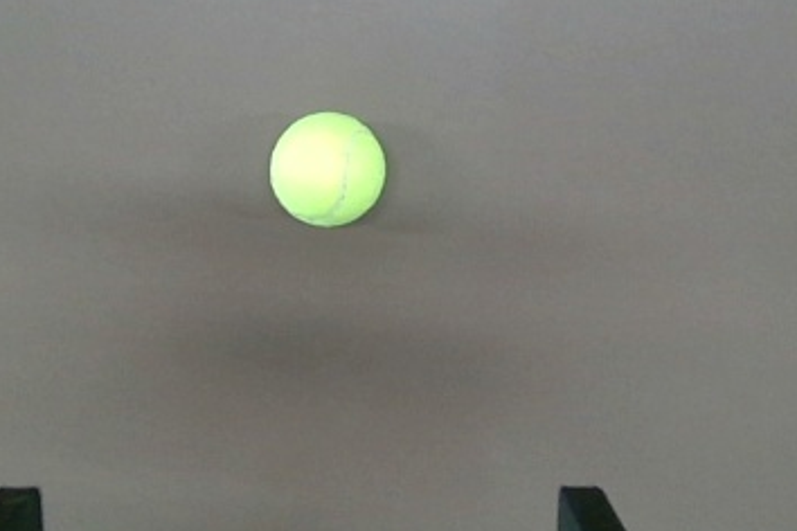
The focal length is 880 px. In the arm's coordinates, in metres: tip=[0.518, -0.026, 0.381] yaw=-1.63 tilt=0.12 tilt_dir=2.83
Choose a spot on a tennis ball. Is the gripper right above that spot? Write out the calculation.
Tennis ball: at (329, 163)
Going straight down, the gripper lands at: (357, 162)
Offset right in the image ~ -0.015 m
Offset up in the image ~ 0.001 m
Image right, in the arm's axes = (cos(yaw), sin(yaw)) = (cos(-1.63), sin(-1.63)) = (-0.059, -0.998)
Image up, in the arm's axes = (-sin(yaw), cos(yaw)) = (0.998, -0.059)
Move = offset right * image right + offset up * image up = -0.015 * (-0.059, -0.998) + 0.001 * (0.998, -0.059) = (0.002, 0.015) m
Goal = tip + move = (0.518, -0.026) + (0.002, 0.015) = (0.520, -0.011) m
Length of the move = sqrt(0.002**2 + 0.015**2) = 0.015 m
Lined up (within 0.02 m)? 0.015 < 0.02, so yes
